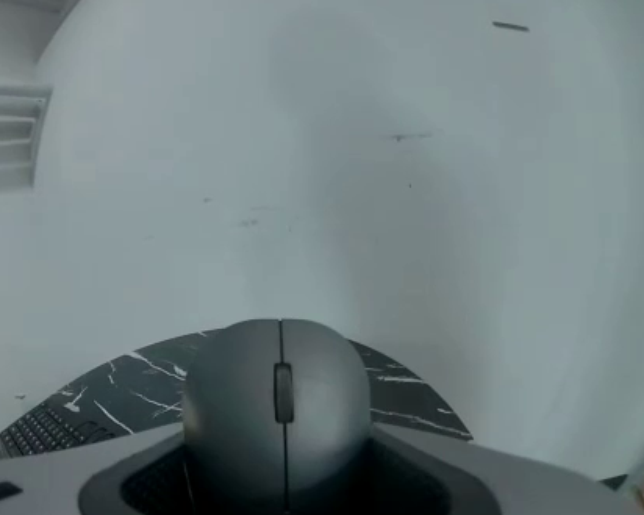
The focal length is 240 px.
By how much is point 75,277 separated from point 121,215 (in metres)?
0.656

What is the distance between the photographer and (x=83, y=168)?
69.6cm

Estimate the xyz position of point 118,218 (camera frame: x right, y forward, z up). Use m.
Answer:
(-0.733, 0.690, 0.184)

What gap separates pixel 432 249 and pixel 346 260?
0.597 ft

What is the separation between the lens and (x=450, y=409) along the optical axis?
0.296m

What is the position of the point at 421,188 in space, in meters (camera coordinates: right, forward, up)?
(0.199, 0.479, 0.141)

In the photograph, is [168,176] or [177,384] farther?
[168,176]

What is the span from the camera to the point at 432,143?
45.9 centimetres

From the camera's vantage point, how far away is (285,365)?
0.252 ft

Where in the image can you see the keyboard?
(53,424)

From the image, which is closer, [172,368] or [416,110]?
[172,368]

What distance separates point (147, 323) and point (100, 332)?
1.128ft

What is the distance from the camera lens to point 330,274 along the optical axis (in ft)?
1.803

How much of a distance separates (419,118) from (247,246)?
0.478 meters

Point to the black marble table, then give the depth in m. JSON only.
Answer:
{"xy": [397, 381], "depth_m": 0.371}

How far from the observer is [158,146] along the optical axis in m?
0.599

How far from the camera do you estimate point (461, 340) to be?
494 millimetres

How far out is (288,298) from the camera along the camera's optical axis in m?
0.584

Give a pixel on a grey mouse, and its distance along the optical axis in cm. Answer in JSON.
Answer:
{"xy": [279, 412], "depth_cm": 6.6}

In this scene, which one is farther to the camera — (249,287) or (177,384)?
(249,287)
